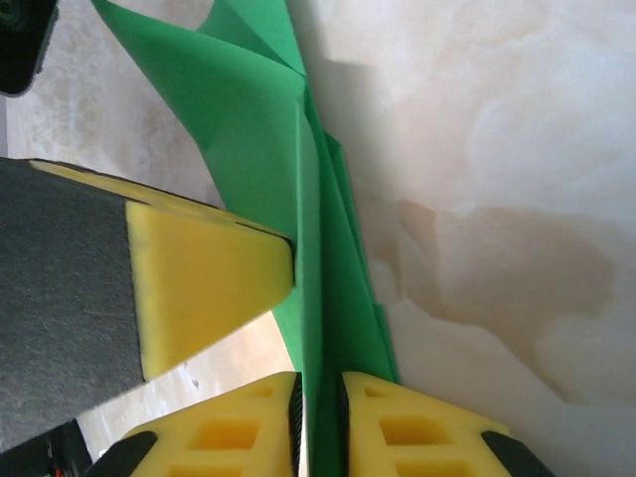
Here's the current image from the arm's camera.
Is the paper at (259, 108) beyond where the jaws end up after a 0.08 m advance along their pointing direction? No
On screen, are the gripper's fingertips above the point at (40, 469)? Yes.
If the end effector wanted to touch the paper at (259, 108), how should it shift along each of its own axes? 0.6 in left, 2.3 in up, 1.7 in forward.
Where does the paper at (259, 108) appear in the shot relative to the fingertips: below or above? Above.
